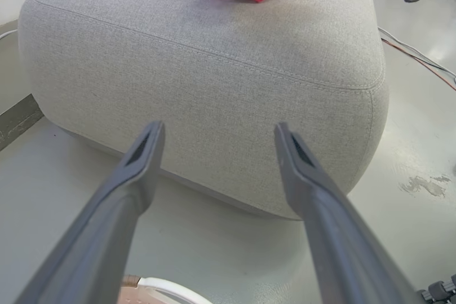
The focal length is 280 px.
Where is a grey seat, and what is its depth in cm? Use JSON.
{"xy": [146, 51], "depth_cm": 33.3}
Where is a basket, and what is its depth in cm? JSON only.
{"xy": [156, 300], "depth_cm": 30.2}
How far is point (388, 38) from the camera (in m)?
1.203
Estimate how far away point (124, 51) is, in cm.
34.0
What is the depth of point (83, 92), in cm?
39.2
